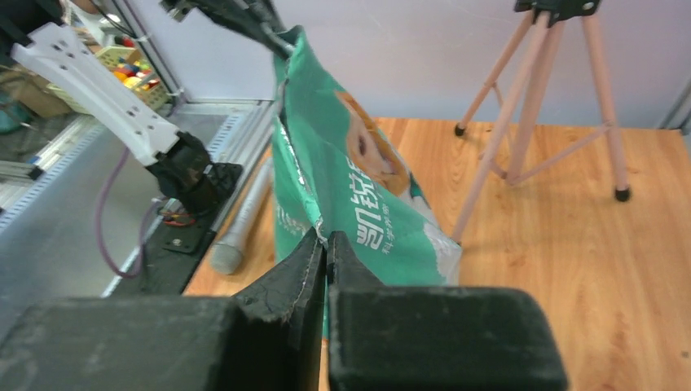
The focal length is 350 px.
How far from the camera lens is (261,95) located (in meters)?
0.823

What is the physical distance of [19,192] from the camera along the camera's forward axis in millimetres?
757

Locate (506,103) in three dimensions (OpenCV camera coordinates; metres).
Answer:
(0.175, -0.096, 0.371)

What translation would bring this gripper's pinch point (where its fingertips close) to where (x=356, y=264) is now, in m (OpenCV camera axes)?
(0.010, 0.002, -0.049)

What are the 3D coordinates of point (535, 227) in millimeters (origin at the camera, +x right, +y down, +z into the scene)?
(277, 49, 496)

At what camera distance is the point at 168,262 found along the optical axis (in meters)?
0.566

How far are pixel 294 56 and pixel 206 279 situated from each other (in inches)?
17.40

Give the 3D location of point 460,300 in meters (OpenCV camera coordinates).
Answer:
(0.011, 0.010, 0.033)

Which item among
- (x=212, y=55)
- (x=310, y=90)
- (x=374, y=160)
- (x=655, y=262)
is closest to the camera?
(x=310, y=90)

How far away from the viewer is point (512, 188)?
546 mm

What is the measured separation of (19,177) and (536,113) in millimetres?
1028

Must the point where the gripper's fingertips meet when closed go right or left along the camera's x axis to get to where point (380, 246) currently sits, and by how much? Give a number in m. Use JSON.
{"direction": "right", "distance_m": 0.025}

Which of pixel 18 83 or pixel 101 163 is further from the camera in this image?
pixel 18 83

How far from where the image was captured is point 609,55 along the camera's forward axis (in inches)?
21.23

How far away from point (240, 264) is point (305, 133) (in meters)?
0.425

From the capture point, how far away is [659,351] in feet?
1.238

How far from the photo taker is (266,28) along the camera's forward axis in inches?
8.96

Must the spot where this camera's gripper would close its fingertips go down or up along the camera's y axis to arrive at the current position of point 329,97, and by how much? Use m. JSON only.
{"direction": "up", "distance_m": 0.076}

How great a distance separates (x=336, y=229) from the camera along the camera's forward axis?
156 mm

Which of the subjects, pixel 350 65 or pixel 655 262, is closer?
pixel 655 262

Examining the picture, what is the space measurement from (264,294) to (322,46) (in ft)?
2.176

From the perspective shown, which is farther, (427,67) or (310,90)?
(427,67)

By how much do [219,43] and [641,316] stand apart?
0.830 metres

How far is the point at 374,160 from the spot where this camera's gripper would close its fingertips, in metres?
0.092

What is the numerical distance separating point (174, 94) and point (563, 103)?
84.2 centimetres

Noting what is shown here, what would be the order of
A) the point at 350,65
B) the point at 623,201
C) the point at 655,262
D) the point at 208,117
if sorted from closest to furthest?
the point at 655,262
the point at 623,201
the point at 350,65
the point at 208,117

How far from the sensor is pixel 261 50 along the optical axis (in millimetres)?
722
